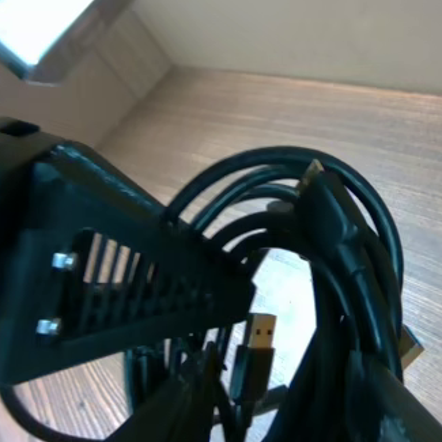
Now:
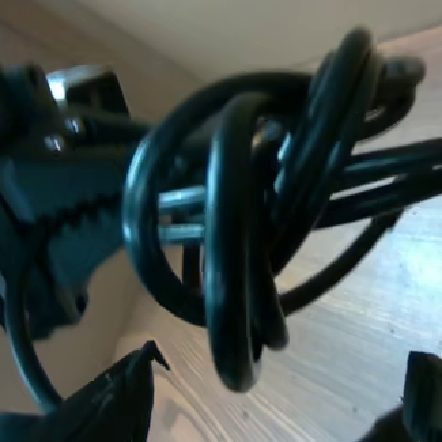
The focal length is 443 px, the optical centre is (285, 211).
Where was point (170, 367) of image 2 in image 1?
hidden
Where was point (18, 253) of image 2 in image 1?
moved
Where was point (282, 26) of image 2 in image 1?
[259, 30]
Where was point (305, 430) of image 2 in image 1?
hidden
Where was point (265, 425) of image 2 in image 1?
[99, 418]
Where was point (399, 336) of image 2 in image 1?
hidden
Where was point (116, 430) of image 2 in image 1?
on the gripper
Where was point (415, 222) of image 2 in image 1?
hidden
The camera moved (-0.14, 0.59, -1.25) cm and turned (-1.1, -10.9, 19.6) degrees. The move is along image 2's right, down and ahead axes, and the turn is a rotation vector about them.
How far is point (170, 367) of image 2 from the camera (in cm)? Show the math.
Same point in image 1: hidden, so can't triangulate
Depth by eye ≈ 75.0 cm
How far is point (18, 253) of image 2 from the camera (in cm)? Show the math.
Same point in image 1: it moved, so can't triangulate
Depth by eye ≈ 14.7 cm
